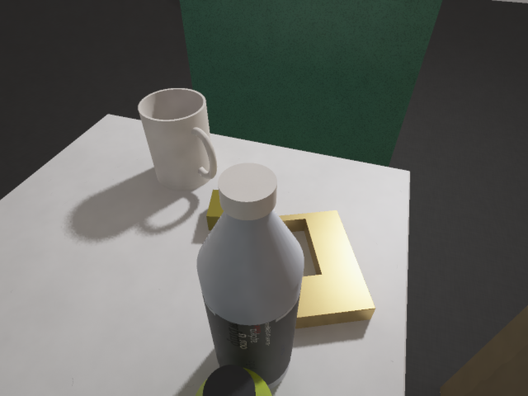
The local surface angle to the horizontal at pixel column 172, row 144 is 90°.
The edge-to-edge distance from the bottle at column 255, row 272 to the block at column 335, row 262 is 0.9 cm.
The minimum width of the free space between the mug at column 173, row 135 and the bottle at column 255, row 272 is 18.2 cm.
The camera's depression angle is 44°.
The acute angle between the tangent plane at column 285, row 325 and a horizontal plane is 90°.
